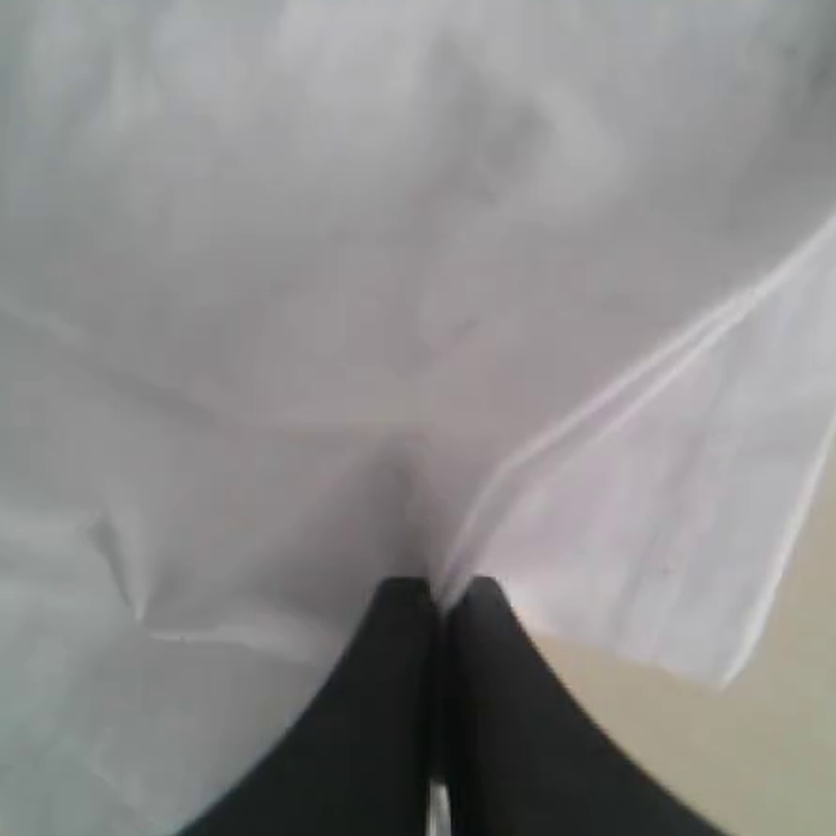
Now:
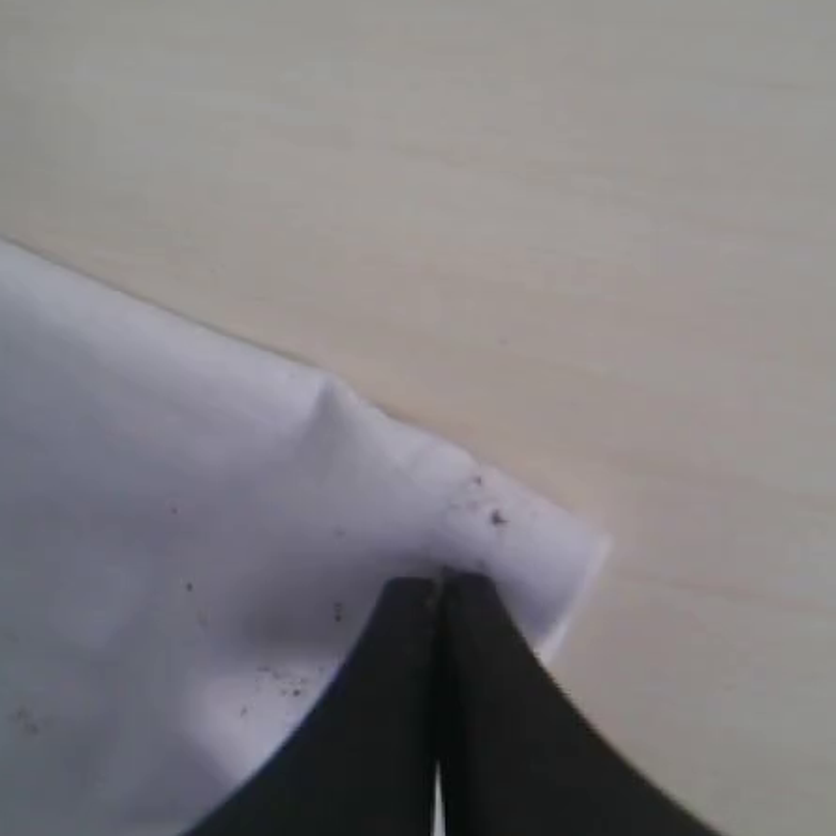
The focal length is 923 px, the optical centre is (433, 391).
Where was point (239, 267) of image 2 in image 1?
[615, 682]
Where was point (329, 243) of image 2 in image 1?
[693, 694]
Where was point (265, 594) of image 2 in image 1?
out of view
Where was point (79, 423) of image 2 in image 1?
hidden
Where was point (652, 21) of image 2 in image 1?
out of view
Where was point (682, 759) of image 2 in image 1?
out of view
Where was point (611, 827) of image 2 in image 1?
on the gripper
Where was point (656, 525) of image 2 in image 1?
out of view
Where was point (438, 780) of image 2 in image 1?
on the gripper
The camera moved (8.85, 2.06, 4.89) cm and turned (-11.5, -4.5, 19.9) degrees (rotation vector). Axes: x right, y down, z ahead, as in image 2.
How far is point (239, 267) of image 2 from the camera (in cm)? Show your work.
Match in image 1: (615, 682)
Lens distortion: small
Without the rotation = (615, 682) rotated by (11.5, 4.5, -19.9) degrees = (739, 406)
Shift in x = 739 - 239 = 500 px
Pixels from centre = 739 - 433 = 306 px
Depth = (focal length * move right - pixels from centre * move ahead) / shift = (923 * 8.85 - 306 * 4.89) / 500 = (8168.55 - 1496.34) / 500 = 6672.21 / 500 = 13.3 cm
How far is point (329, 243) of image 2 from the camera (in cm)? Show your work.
Match in image 1: (693, 694)
Lens distortion: small
Without the rotation = (693, 694) rotated by (11.5, 4.5, -19.9) degrees = (818, 392)
Shift in x = 818 - 329 = 489 px
Pixels from centre = 818 - 433 = 385 px
Depth = (focal length * move right - pixels from centre * move ahead) / shift = (923 * 8.85 - 385 * 4.89) / 489 = (8168.55 - 1882.65) / 489 = 6285.9 / 489 = 12.9 cm
